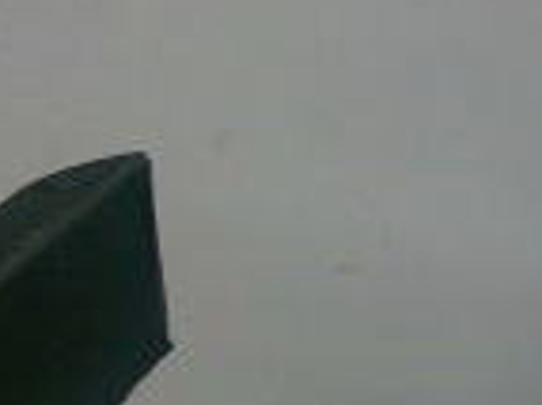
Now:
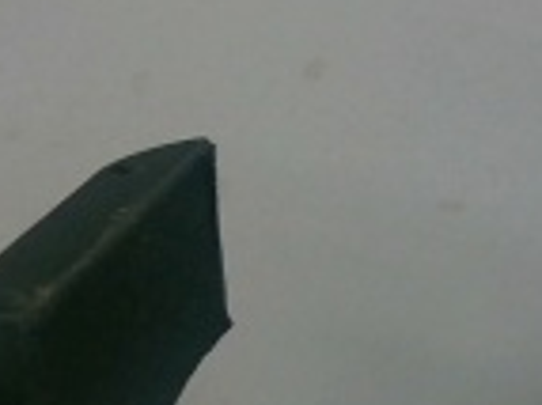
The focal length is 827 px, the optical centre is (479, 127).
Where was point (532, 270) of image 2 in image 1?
[420, 325]
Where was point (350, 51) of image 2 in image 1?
[255, 121]
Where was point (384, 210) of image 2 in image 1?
[284, 273]
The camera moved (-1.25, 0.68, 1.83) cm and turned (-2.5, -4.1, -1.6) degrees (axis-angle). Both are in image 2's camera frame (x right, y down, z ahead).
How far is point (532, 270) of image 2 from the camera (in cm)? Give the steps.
Match in image 1: (420, 325)
Lens distortion: small
Without the rotation = (420, 325) rotated by (2.5, 4.1, 1.6) degrees = (475, 286)
Parallax in x = 475 - 532 = -57 px
Pixels from centre = 475 - 479 = -4 px
Depth = (focal length * move right - pixels from centre * move ahead) / parallax = (827 * (-1.25) - (-4) * 1.83) / (-57) = (-1033.75 - (-7.32)) / (-57) = -1026.43 / (-57) = 18.0 cm
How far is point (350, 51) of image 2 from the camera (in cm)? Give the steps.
Match in image 1: (255, 121)
Lens distortion: small
Without the rotation = (255, 121) rotated by (2.5, 4.1, 1.6) degrees = (318, 80)
Parallax in x = 318 - 350 = -32 px
Pixels from centre = 318 - 479 = -161 px
Depth = (focal length * move right - pixels from centre * move ahead) / parallax = (827 * (-1.25) - (-161) * 1.83) / (-32) = (-1033.75 - (-294.63)) / (-32) = -739.12 / (-32) = 23.1 cm
